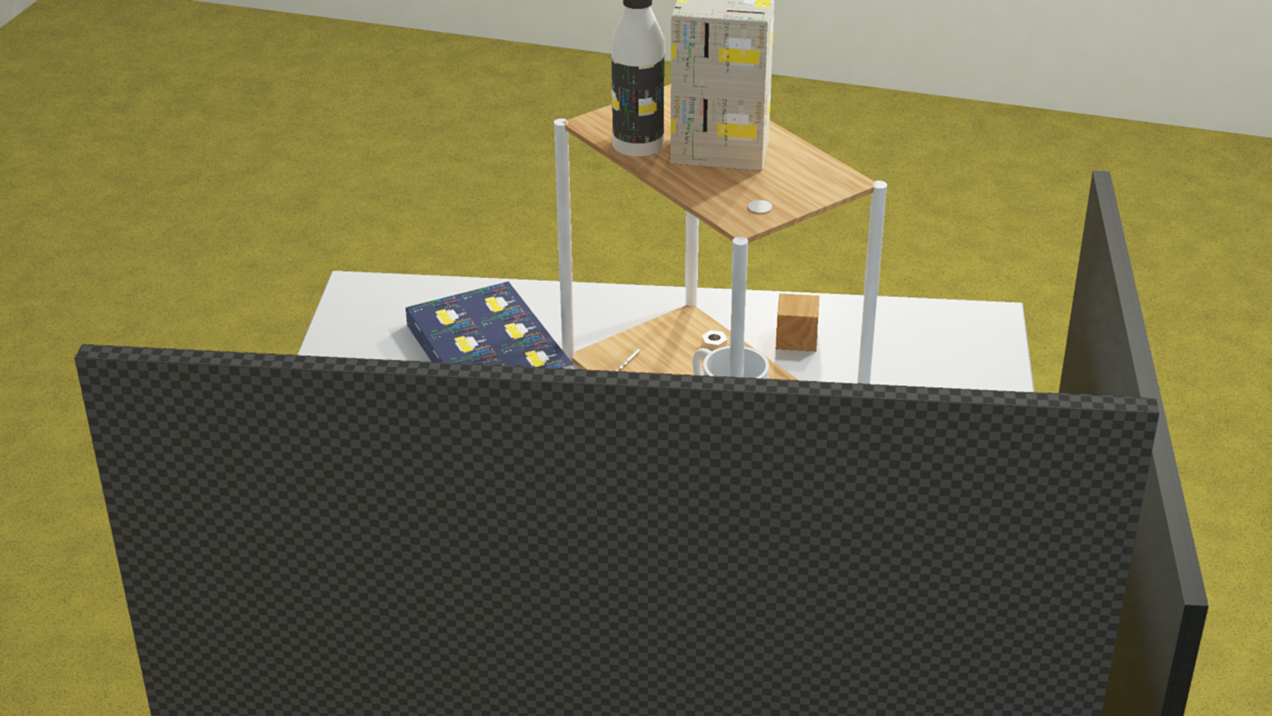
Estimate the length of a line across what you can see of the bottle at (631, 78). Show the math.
Real span ≈ 5.3 cm
Edge pixels: (611, 78), (663, 78)
Span in pixels = 663 - 611 = 52 px
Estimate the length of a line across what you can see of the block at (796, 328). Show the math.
Real span ≈ 6.5 cm
Edge pixels: (795, 350), (798, 295)
Span in pixels = sqrt((798 - 795)^2 + (350 - 295)^2) = 55 px
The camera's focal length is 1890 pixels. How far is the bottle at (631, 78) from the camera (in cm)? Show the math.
Depth = focal length * real span / span in pixels = 1890 * 5.3 / 52 = 192.6 cm
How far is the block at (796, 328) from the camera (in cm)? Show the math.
Depth = focal length * real span / span in pixels = 1890 * 6.5 / 55 = 223.4 cm
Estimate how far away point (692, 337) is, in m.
2.24
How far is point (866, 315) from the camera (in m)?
2.01
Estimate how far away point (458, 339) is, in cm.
220.5
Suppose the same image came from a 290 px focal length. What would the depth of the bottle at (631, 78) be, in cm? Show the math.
Depth = focal length * real span / span in pixels = 290 * 5.3 / 52 = 29.6 cm
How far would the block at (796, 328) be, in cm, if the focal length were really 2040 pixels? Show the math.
Depth = focal length * real span / span in pixels = 2040 * 6.5 / 55 = 241.1 cm
